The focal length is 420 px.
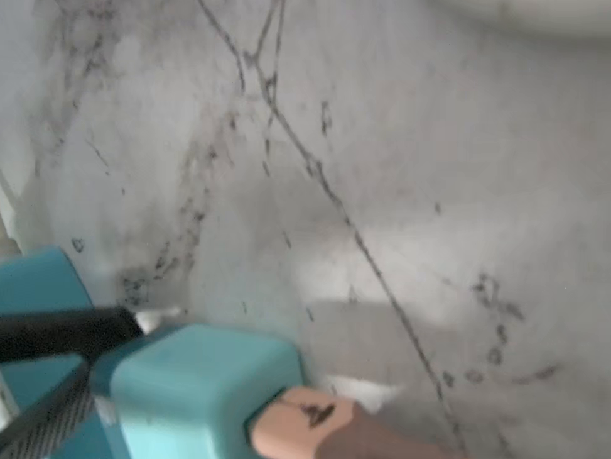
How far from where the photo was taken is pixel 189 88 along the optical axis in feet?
0.29

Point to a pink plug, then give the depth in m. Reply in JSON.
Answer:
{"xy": [315, 431], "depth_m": 0.070}

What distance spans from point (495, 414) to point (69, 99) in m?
0.12

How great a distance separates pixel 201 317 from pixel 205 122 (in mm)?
45

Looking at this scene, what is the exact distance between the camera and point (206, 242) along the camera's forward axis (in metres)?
0.10

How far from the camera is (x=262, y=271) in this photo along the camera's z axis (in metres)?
0.09

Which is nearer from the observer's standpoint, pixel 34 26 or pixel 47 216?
pixel 34 26

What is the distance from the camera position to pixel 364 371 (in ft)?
0.26

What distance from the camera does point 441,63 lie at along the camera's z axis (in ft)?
0.19

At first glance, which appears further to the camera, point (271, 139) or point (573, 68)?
point (271, 139)

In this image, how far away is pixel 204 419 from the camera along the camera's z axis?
7.3 cm

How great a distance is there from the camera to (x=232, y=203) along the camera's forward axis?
0.09 m

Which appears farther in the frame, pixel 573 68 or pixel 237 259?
pixel 237 259

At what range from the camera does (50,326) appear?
0.348 feet

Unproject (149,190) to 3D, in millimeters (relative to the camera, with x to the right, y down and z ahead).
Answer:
(-37, -8, 107)

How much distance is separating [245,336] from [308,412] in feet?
0.08

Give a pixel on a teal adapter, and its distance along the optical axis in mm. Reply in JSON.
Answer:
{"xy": [203, 443], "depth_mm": 73}

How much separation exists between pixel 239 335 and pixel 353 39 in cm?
6.1

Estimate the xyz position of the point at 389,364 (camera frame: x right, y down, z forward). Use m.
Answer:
(0.015, 0.023, 0.074)
